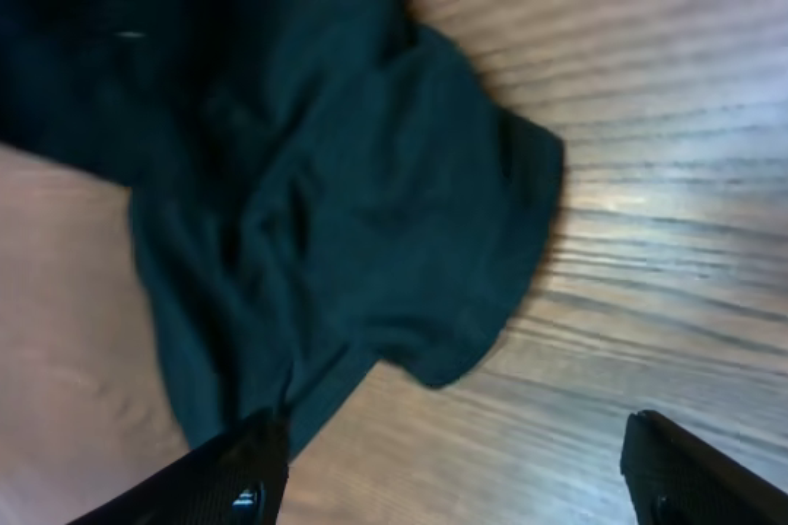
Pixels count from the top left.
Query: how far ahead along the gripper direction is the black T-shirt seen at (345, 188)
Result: 135 millimetres
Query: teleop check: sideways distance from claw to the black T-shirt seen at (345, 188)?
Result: Left by 51 millimetres
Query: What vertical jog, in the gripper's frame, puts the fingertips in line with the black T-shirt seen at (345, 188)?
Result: Up by 12 millimetres
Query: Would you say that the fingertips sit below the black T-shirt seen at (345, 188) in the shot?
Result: Yes
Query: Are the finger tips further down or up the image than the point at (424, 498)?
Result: Up
